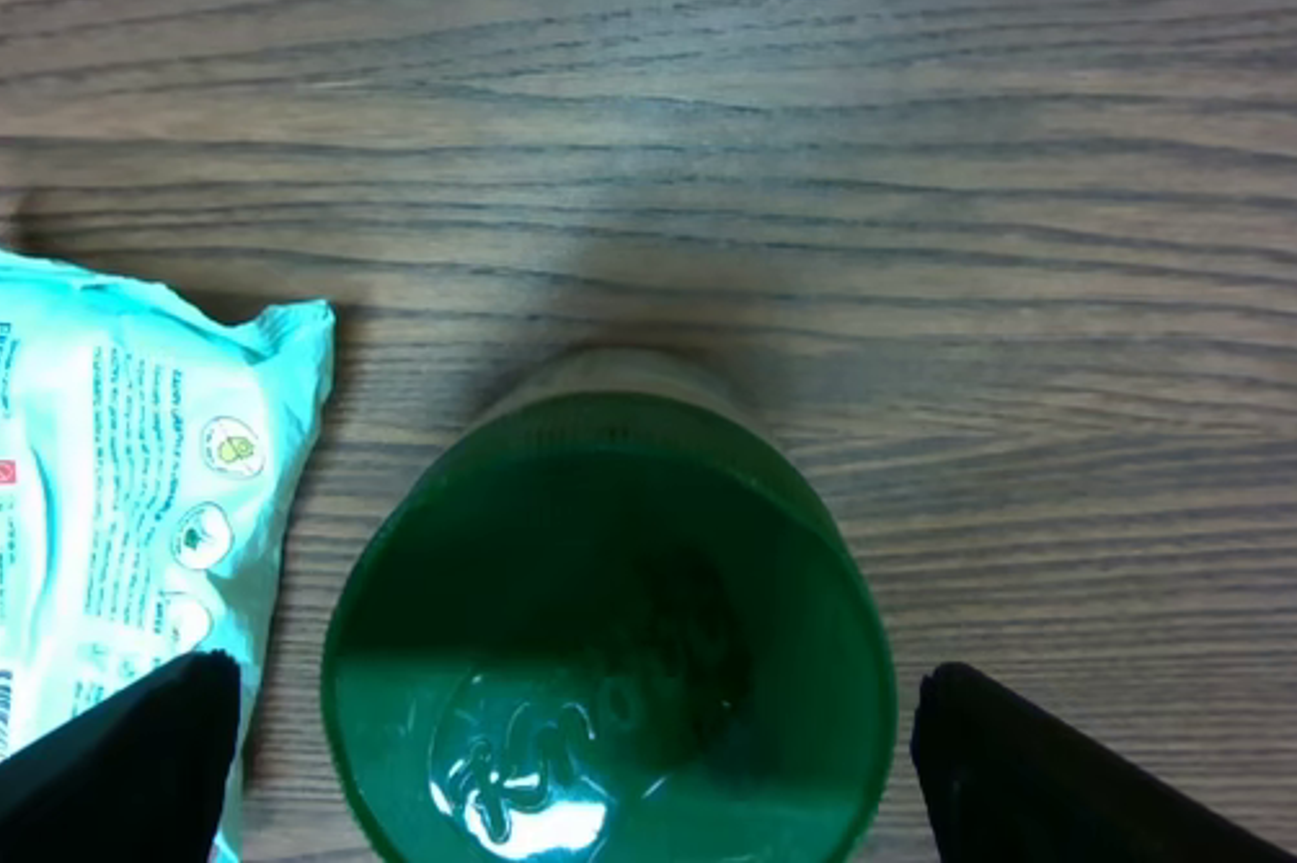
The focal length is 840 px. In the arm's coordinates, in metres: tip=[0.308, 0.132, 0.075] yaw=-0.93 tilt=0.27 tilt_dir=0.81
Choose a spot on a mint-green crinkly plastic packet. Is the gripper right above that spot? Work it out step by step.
Mint-green crinkly plastic packet: pixel (73, 502)
Going straight down, the gripper lands at: (579, 701)
Gap right in the image ≈ -0.103 m
Gap up in the image ≈ 0.002 m
Image right, in the arm's axes = (cos(yaw), sin(yaw)) = (cos(-0.93), sin(-0.93)) = (0.598, -0.802)
Image up, in the arm's axes = (-sin(yaw), cos(yaw)) = (0.802, 0.598)
Move = gap right * image right + gap up * image up = -0.103 * (0.598, -0.802) + 0.002 * (0.802, 0.598) = (-0.060, 0.084) m
Goal = tip + move = (0.308, 0.132) + (-0.060, 0.084) = (0.248, 0.216) m
Distance to move = sqrt((-0.060)^2 + 0.084^2) = 0.103 m
Lined up (within 0.02 m)? 0.103 >= 0.02, so no
